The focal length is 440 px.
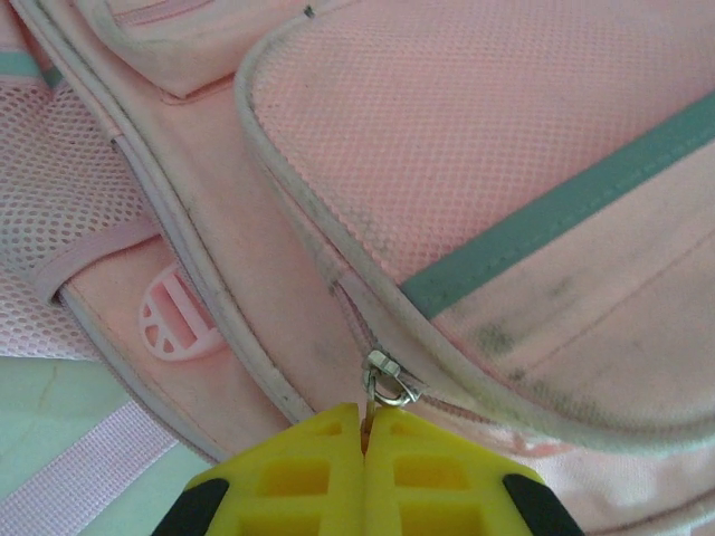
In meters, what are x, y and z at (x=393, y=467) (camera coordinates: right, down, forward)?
(0.006, 0.031, 0.068)

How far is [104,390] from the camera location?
0.567 ft

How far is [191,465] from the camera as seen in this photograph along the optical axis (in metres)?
0.175

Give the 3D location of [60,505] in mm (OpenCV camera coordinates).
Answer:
(-111, 89, 162)

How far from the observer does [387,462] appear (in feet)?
0.222

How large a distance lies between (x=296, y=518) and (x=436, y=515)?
0.019 metres

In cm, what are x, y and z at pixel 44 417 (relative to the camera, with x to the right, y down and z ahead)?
(-12.1, 5.8, 16.7)

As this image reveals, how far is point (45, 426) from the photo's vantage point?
0.547 ft

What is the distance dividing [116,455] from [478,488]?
162mm

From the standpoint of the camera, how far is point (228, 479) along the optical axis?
0.064 m

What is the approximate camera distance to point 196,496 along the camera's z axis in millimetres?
59

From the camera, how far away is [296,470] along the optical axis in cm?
7.1

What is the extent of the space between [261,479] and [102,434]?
0.140 metres

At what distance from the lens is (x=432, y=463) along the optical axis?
2.79 inches

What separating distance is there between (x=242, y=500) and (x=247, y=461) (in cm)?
1.0

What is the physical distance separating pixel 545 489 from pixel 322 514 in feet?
0.101

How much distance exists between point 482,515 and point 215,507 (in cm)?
3.5

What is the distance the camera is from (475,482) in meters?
0.062
